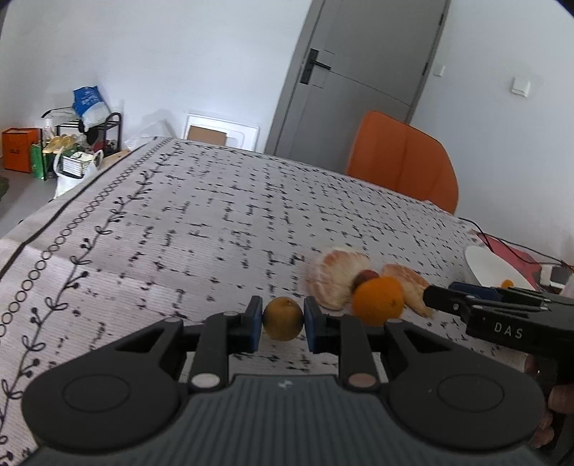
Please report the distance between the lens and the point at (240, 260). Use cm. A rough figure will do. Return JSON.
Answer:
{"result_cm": 22}
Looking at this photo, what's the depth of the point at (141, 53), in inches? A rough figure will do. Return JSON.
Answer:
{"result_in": 47}
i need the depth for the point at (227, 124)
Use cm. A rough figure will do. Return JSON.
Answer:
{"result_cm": 152}
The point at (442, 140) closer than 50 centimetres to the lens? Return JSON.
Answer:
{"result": false}
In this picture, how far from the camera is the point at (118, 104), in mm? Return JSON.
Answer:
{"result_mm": 1354}
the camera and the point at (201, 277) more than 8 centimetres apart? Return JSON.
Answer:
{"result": true}
